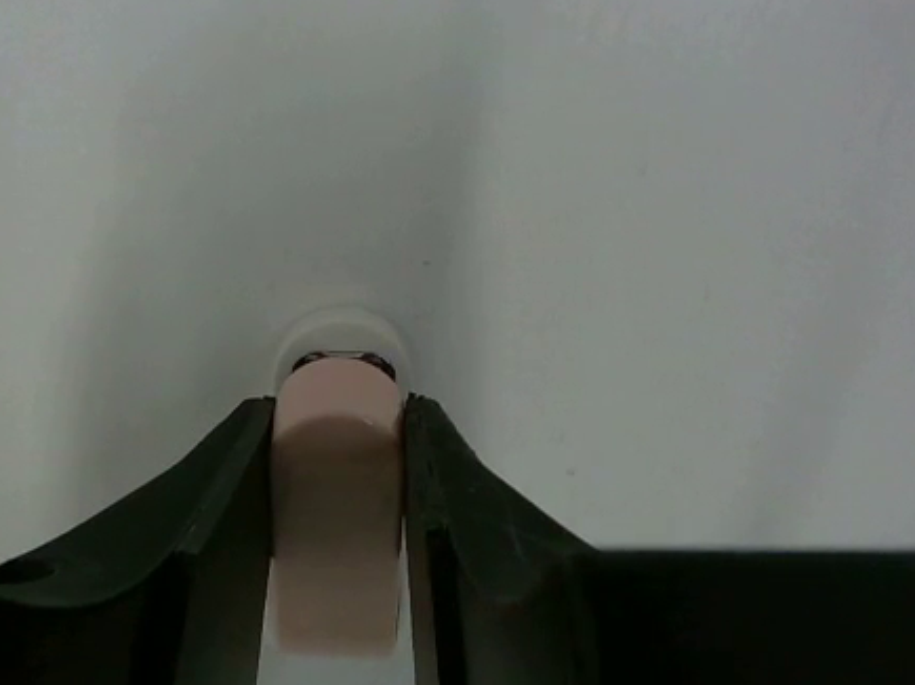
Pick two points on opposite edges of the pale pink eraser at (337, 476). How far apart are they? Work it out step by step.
Real span ≈ 5.1 cm
Opposite edges: (337, 356), (337, 654)
Apparent span = 654 - 356 = 298 px
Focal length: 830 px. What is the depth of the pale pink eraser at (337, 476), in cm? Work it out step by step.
Distance = focal length * real span / apparent span = 830 * 5.1 / 298 = 14.2 cm
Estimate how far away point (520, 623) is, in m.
0.043
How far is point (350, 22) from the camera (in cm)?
14.2
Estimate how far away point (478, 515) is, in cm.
9.0
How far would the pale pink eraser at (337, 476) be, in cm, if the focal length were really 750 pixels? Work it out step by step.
Distance = focal length * real span / apparent span = 750 * 5.1 / 298 = 12.8 cm
